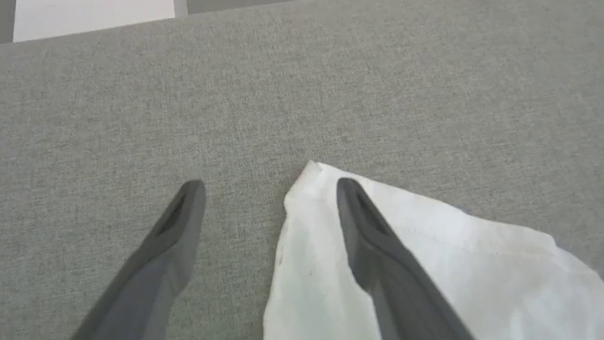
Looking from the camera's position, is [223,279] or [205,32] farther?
[205,32]

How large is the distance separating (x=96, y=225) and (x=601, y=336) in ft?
0.759

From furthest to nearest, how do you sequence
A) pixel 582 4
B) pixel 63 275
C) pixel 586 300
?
pixel 582 4 → pixel 586 300 → pixel 63 275

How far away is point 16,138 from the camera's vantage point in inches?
5.93

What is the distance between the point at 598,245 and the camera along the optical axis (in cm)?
17.1

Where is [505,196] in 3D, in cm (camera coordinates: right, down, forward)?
(9.7, 1.3, 17.3)

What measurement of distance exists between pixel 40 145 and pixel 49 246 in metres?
0.052

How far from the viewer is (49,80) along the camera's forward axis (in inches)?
6.41

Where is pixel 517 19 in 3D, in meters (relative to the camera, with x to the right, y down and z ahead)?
(0.127, -0.090, 0.212)

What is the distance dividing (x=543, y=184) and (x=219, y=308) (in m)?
0.165

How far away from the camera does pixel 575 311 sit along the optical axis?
0.526 feet

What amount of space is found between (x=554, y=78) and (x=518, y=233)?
0.096 meters

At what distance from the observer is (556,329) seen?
0.157 m

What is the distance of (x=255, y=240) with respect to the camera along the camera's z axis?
15.1 cm

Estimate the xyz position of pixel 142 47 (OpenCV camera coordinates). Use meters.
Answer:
(-0.089, -0.069, 0.176)

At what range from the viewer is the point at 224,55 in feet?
0.588

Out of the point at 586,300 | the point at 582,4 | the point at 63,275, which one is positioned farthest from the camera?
the point at 582,4

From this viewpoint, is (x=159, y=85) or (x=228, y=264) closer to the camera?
(x=228, y=264)

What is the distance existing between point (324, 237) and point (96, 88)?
0.459 ft

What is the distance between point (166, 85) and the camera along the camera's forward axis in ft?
0.555

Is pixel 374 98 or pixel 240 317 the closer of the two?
pixel 240 317

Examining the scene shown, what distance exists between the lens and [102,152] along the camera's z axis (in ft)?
0.505

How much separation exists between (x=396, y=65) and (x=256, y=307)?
143 millimetres
